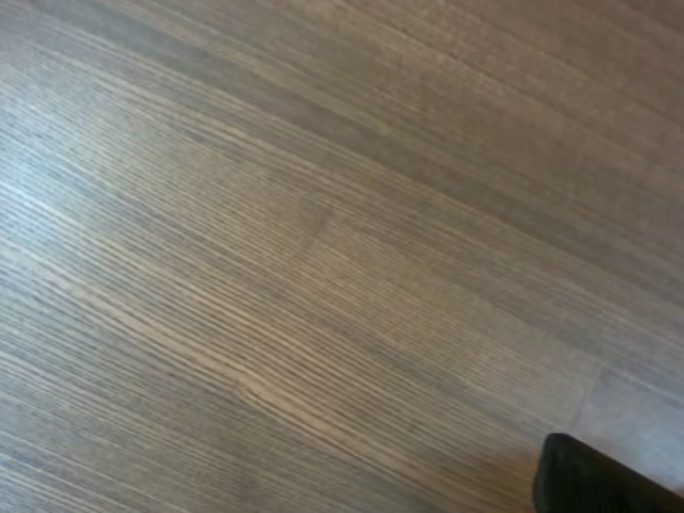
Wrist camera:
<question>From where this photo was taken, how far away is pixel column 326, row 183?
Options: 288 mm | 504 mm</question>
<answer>288 mm</answer>
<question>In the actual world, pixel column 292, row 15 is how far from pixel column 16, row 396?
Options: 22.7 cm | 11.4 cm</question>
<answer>22.7 cm</answer>
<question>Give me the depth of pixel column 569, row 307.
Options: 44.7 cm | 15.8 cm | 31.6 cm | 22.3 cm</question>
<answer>31.6 cm</answer>
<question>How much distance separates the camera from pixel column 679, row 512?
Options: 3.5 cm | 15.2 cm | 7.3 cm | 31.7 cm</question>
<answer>7.3 cm</answer>
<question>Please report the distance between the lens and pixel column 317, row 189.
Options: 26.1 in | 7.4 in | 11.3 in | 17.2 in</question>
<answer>11.3 in</answer>
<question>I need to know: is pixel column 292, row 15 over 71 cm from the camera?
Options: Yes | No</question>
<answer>No</answer>
